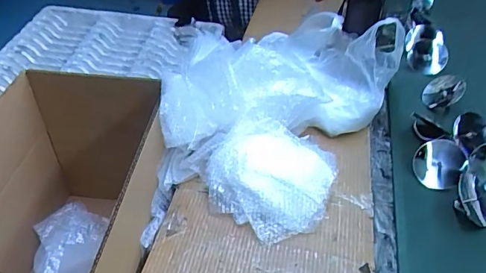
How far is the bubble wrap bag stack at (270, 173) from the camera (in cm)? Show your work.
Opposite edges: (214, 149), (324, 215)
True size ≈ 20.4 cm
Size in pixels = √((324 - 214)² + (215 - 149)²) = 128 px
Focal length ≈ 440 px
Depth = focal length · true size / size in pixels = 440 · 20.4 / 128 = 70.1 cm
